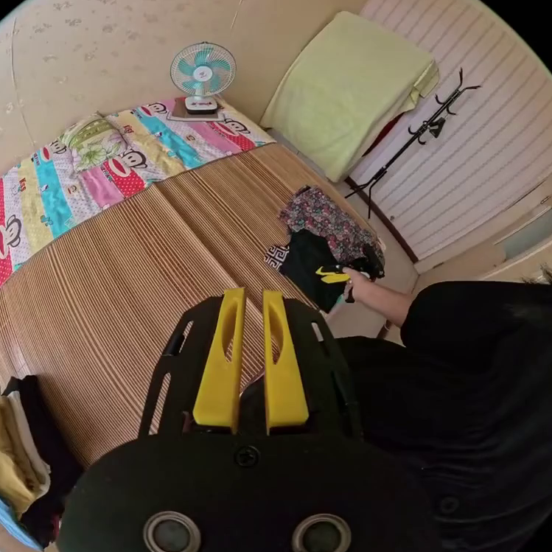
Q: Give me the direct distance from the spot at (88,260) to the spot at (250,323). Report lengths in millimeters. A rough figure will do. Say it as you would aloud.
A: five hundred eighty-five millimetres
Q: distance from camera to the spot at (250,323)? Report lengths in millimeters. A rough figure will do. Say it as you would aloud.
A: six hundred eleven millimetres
Q: Estimate depth: the spot at (389,209). Report lengths in millimeters. A rough figure will do. Say it as you would aloud.
A: two thousand one hundred thirty-two millimetres
Q: Measure how much further back the spot at (257,169) is relative to the spot at (88,260). Report lengths in millimeters. A rough figure will do. Say it as you would aloud.
A: four hundred forty-nine millimetres
Q: Quick one: depth of the spot at (284,287)? Report lengths in millimeters. A rough figure will do. Say it as you would aloud.
A: seven hundred thirty-seven millimetres
Q: Which has the larger depth value, the spot at (364,235) or the spot at (332,282)?
A: the spot at (364,235)
